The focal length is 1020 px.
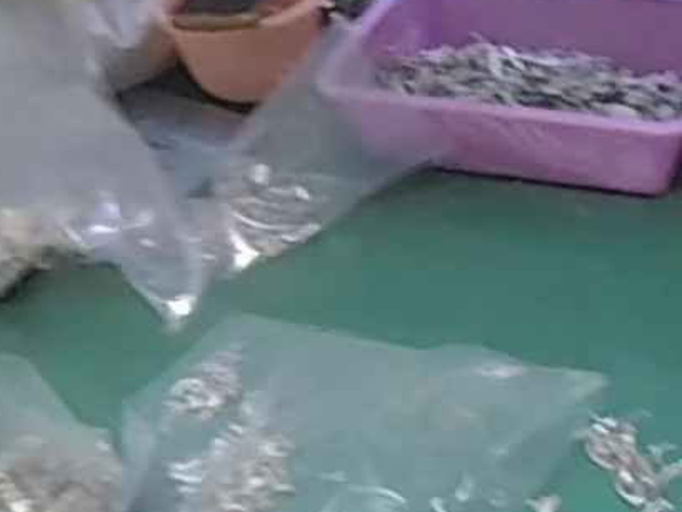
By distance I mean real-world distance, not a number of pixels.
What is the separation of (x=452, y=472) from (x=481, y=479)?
17mm

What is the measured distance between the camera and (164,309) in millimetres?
722

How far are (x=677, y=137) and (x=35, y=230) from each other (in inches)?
18.44

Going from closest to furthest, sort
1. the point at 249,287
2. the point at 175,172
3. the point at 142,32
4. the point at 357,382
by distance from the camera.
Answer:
1. the point at 357,382
2. the point at 249,287
3. the point at 175,172
4. the point at 142,32

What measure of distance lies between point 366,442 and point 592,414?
5.27 inches

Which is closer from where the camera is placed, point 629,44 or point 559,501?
point 559,501

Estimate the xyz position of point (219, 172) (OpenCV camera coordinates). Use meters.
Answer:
(-0.093, -0.065, 0.828)

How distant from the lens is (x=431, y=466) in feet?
1.89

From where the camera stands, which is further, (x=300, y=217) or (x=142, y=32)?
(x=142, y=32)

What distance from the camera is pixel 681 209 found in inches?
28.67

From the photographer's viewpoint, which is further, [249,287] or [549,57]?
[549,57]

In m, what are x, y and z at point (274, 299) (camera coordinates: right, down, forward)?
(-0.045, 0.031, 0.734)

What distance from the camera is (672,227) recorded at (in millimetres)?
714

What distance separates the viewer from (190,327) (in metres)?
0.72

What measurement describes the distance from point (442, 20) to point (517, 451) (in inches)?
18.69

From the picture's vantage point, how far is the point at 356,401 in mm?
621

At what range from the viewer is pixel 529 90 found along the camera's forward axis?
0.82m

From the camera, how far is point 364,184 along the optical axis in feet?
2.59

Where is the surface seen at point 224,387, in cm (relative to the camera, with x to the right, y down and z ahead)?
(-7.1, 8.2, 65.5)

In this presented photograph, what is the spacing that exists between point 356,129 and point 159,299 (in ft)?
0.64

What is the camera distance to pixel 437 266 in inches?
28.58

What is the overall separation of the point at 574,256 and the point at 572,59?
0.25 m

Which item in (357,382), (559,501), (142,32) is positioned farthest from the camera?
(142,32)
